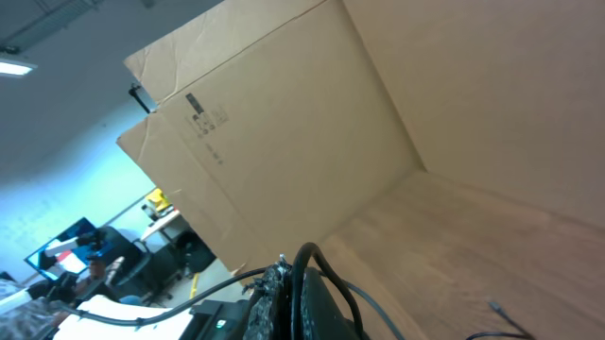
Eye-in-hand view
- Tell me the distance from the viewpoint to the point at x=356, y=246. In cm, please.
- 94.4 centimetres.
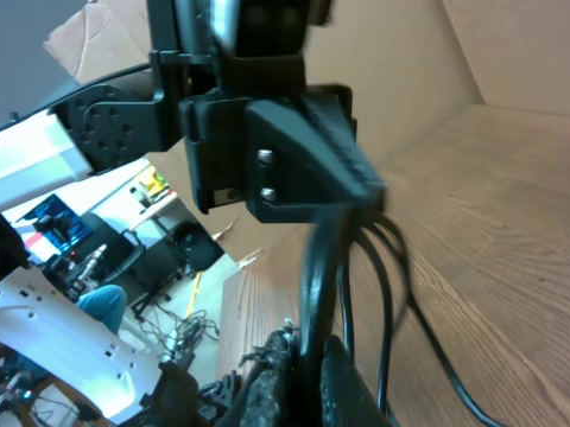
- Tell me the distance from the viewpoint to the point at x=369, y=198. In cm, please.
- 15.0 centimetres.
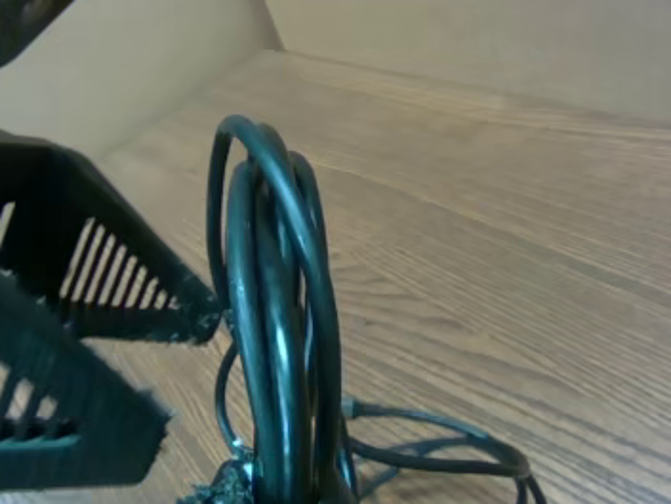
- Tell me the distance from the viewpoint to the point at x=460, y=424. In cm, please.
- 38.3 centimetres.
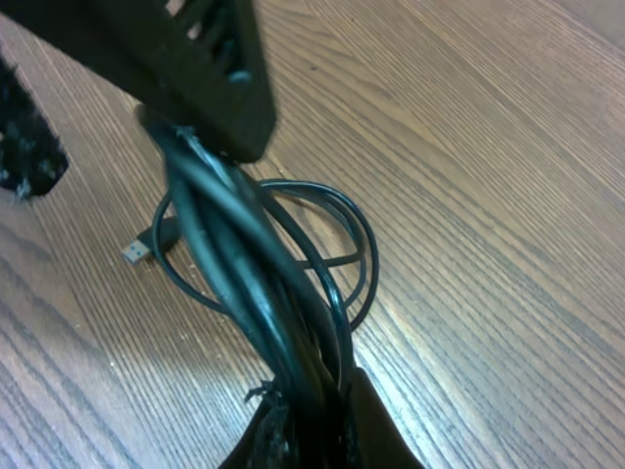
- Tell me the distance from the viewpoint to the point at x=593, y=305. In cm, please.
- 28.7 centimetres.
